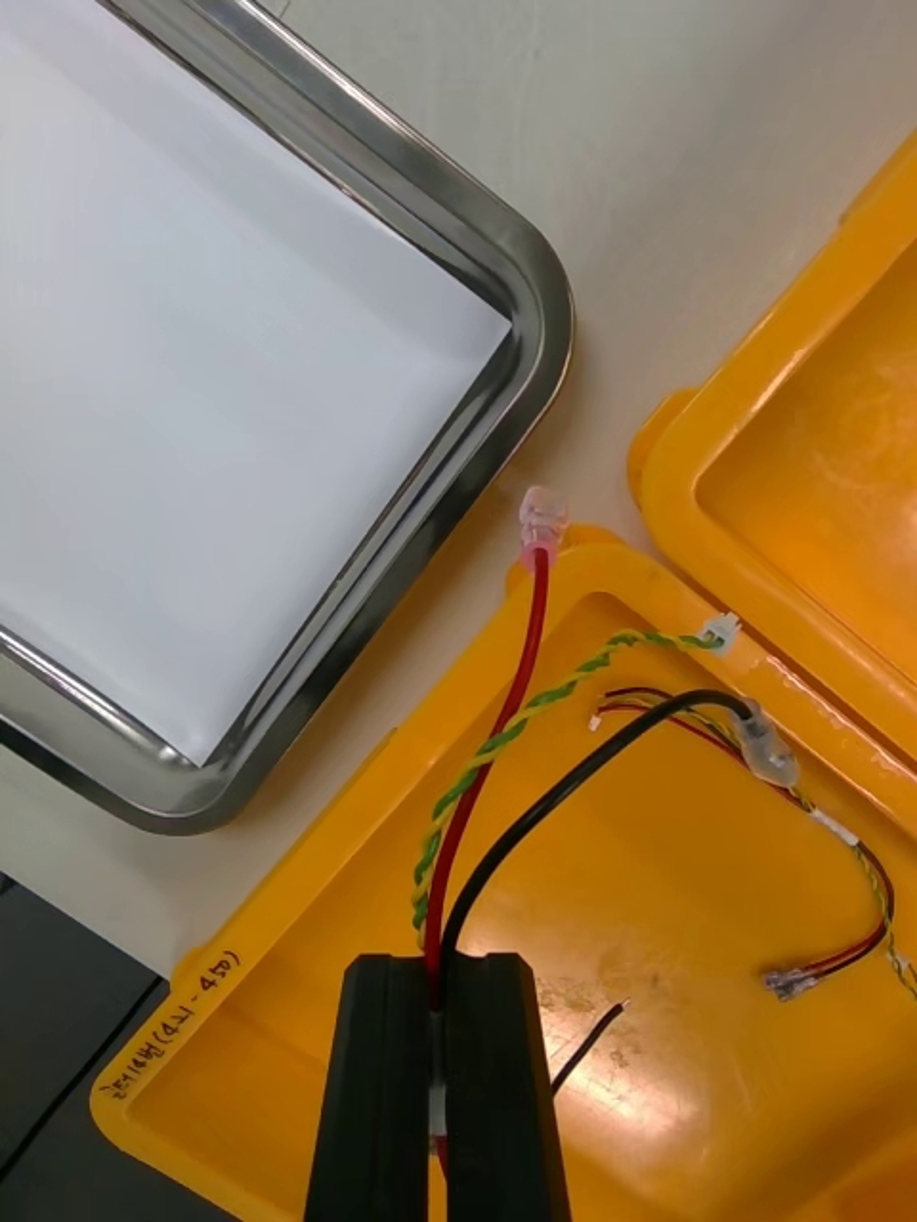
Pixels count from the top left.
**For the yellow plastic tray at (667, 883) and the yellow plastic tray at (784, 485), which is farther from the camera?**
the yellow plastic tray at (667, 883)

